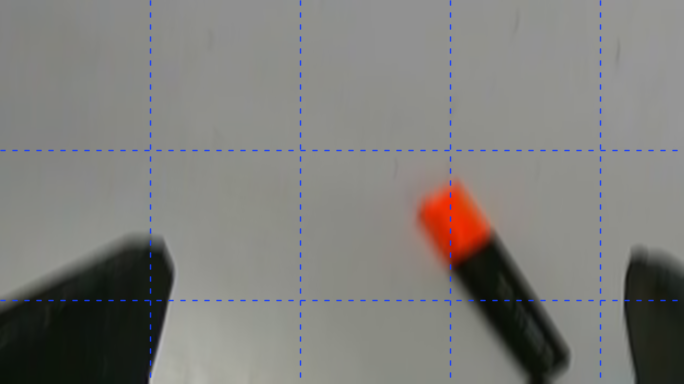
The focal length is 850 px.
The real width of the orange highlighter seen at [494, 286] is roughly 0.026 m.
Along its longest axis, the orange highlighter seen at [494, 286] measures 0.103 m.
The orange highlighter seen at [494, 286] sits 0.410 m from the camera.
